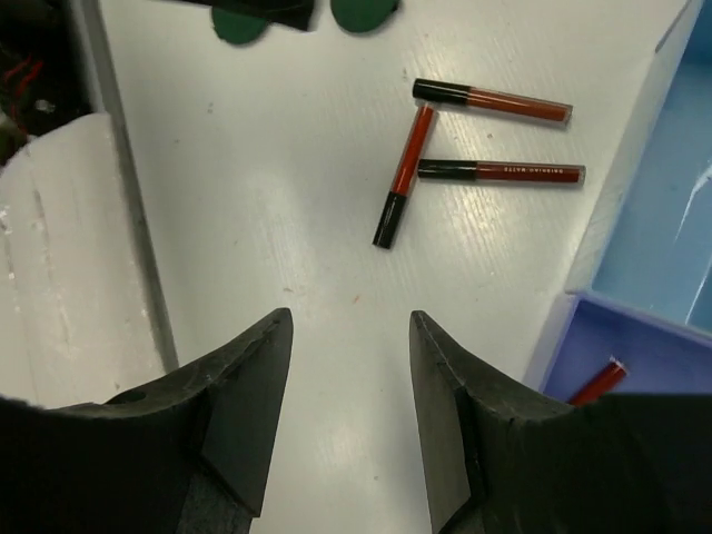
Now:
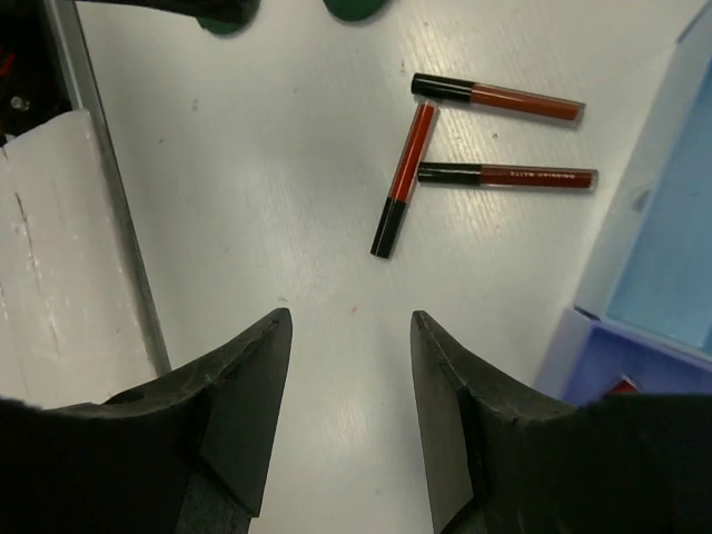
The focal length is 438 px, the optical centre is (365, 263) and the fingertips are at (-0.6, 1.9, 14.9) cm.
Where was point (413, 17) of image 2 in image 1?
[414, 29]
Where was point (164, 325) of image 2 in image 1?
[171, 317]
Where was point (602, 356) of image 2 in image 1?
[589, 338]
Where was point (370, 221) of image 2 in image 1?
[373, 215]
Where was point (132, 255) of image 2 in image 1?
[145, 249]
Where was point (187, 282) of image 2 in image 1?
[196, 274]
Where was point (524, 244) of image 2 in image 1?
[517, 236]
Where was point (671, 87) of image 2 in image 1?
[649, 89]
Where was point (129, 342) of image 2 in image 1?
[137, 331]
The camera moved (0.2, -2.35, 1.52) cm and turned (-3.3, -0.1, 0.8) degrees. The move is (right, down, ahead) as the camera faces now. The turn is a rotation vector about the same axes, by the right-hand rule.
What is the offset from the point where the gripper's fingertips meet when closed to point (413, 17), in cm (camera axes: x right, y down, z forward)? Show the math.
In image 1: (414, 29)
Lens distortion: small
With the camera's turn undone = (414, 29) rotated by (3.3, 0.1, -0.8) degrees = (413, -5)
Disparity in y = -5 - 17 = -22 px
Pixels from centre = -5 - 263 = -268 px
Depth = (focal length × move down - pixels from centre × move ahead) / disparity = (438 × (-2.35) - (-268) × 1.52) / (-22) = (-1029.3 - (-407.36)) / (-22) = -621.94 / (-22) = 28.3 cm
Right of the camera ≈ 3.1 cm
Down from the camera ≈ -16.1 cm
Offset = (right, down, depth) - fingertips = (3.1, -16.1, 28.3) - (-0.6, 1.9, 14.9) = (3.7, -18.0, 13.4) cm
Would closing now pinch that exact spot? no
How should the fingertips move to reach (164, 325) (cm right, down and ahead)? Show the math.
In image 1: (171, 317)
Lens distortion: small
With the camera's turn undone = (171, 317) rotated by (3.3, 0.1, -0.8) degrees = (174, 294)
Disparity in y = 294 - 325 = -31 px
Pixels from centre = 294 - 263 = 31 px
Depth = (focal length × move down - pixels from centre × move ahead) / disparity = (438 × (-2.35) - 31 × 1.52) / (-31) = (-1029.3 - 47.12) / (-31) = -1076.42 / (-31) = 34.7 cm
Right of the camera ≈ -16.2 cm
Down from the camera ≈ 4.9 cm
Offset = (right, down, depth) - fingertips = (-16.2, 4.9, 34.7) - (-0.6, 1.9, 14.9) = (-15.6, 3.0, 19.8) cm
Would closing now pinch that exact spot? no
